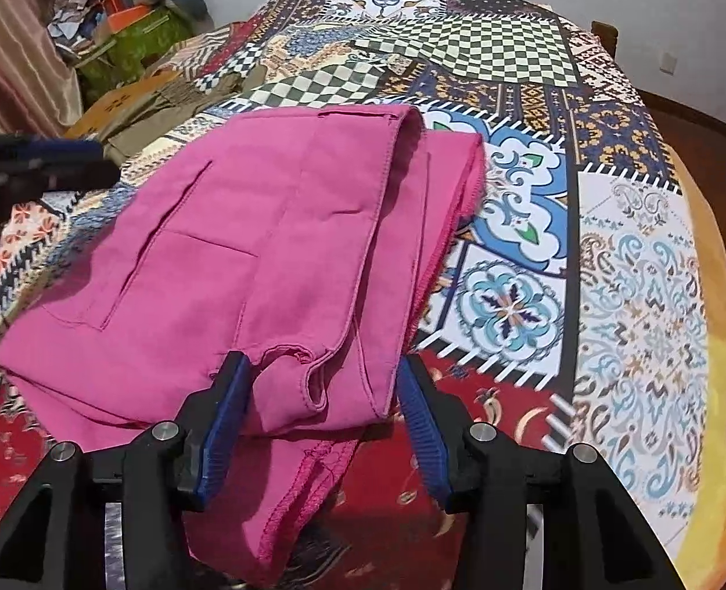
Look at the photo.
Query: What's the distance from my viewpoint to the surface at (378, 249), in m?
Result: 0.155 metres
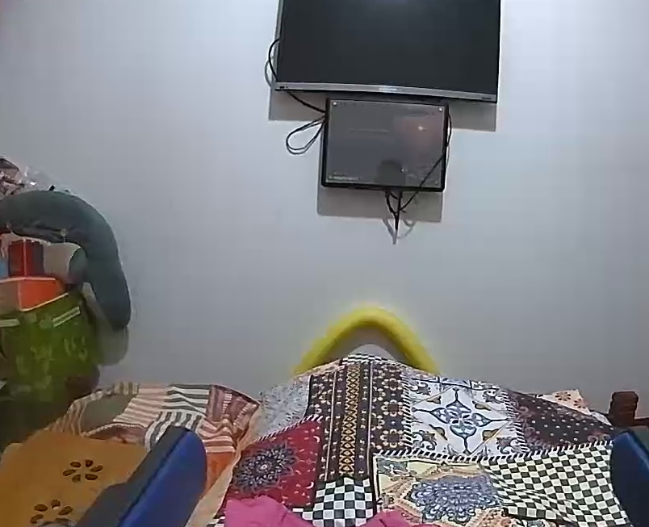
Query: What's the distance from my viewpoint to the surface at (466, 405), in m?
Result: 0.877 metres
